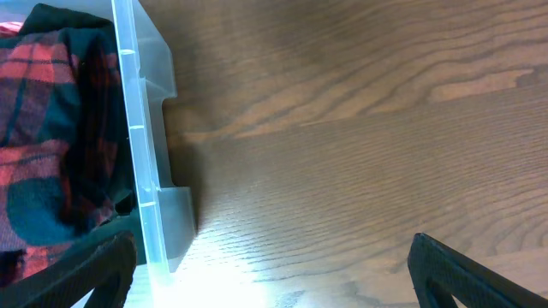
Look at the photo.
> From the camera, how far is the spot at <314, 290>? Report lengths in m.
About 0.309 m.
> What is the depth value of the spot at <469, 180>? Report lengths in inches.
About 12.1 in.
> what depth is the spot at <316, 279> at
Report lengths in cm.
About 30.9 cm.
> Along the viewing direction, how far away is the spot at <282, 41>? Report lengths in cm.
About 31.6 cm.
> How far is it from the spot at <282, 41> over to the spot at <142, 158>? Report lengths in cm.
About 21.1 cm.
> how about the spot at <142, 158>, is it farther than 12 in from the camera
No.
